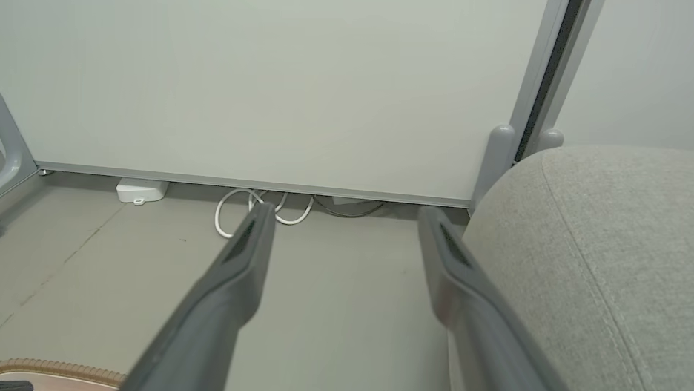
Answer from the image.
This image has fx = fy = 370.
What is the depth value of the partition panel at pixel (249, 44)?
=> 57.7 centimeters
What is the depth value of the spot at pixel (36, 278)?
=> 61.3 centimeters
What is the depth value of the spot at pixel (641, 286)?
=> 20.1 centimeters
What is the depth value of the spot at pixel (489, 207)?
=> 37.3 centimeters
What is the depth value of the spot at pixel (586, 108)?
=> 57.9 centimeters
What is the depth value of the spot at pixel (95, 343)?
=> 52.5 centimeters
